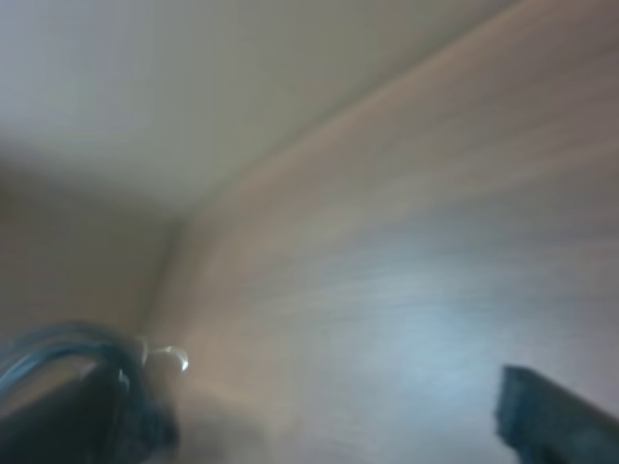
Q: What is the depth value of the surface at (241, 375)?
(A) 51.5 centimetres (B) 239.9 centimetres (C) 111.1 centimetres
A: A
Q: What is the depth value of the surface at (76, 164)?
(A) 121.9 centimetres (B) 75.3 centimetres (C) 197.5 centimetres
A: B
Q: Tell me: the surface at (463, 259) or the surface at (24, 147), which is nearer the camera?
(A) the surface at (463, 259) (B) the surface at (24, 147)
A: A
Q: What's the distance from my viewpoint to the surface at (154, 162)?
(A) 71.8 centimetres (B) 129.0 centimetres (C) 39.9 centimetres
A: A
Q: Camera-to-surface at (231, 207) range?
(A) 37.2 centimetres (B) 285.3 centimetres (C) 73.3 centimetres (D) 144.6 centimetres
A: C
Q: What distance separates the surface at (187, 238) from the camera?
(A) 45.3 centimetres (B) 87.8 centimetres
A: B
